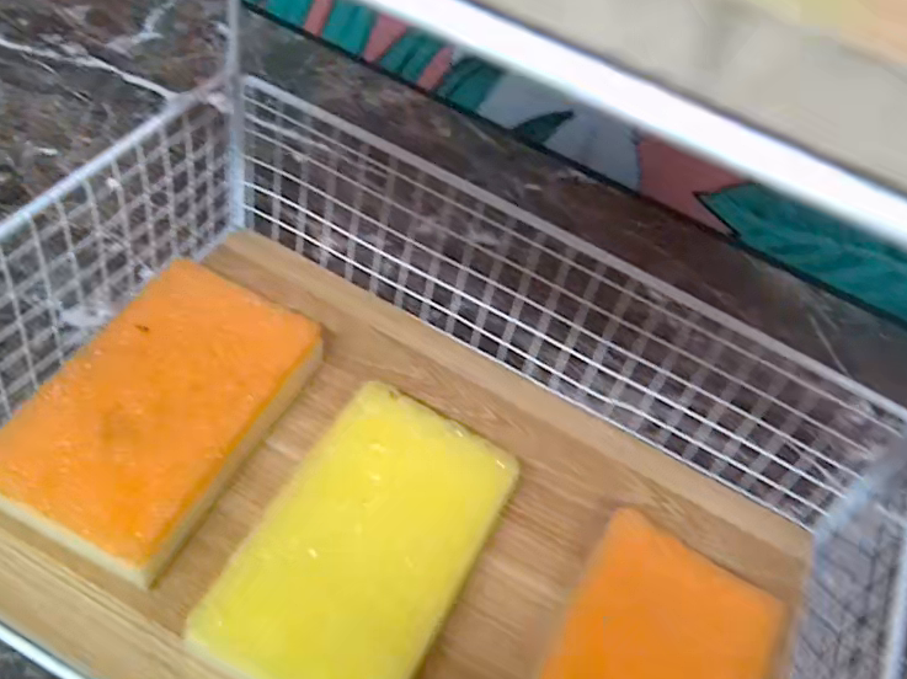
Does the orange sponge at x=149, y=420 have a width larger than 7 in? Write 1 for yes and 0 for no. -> 0
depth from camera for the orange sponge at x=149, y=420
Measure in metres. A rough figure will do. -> Around 0.30 m.
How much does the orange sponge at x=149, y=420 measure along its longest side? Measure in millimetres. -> About 117 mm, I think.
